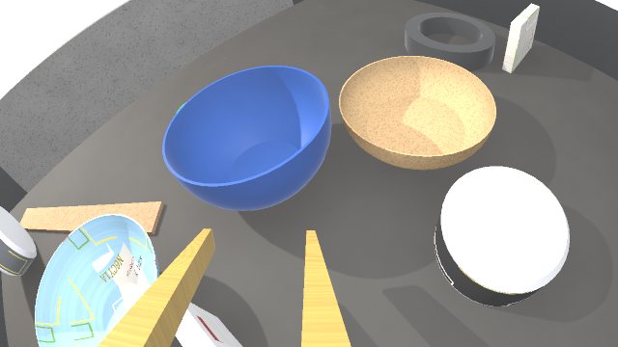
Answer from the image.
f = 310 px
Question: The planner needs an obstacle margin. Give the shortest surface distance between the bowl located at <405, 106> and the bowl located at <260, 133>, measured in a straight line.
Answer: 0.9 centimetres

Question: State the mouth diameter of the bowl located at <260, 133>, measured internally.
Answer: 11.9 centimetres

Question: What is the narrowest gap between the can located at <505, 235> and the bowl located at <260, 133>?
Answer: 8.1 centimetres

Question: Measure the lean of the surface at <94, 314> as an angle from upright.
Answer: 50 degrees

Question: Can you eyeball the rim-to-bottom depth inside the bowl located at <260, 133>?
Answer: 5.9 centimetres

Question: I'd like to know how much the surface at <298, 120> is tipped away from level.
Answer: 51 degrees

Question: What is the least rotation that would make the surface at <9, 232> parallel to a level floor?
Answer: 90 degrees

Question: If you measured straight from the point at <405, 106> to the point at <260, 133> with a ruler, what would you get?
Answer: 13.1 centimetres

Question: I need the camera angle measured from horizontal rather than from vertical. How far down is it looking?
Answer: 50 degrees

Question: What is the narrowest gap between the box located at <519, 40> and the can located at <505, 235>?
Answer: 16.9 centimetres

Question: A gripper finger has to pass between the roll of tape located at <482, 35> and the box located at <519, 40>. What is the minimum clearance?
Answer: 1.7 centimetres

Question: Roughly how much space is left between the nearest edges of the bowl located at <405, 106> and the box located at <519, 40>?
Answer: 9.0 centimetres

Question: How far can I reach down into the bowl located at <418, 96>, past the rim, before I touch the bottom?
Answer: 3.2 centimetres

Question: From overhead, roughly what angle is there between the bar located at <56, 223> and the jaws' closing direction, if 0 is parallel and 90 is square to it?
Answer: 2 degrees

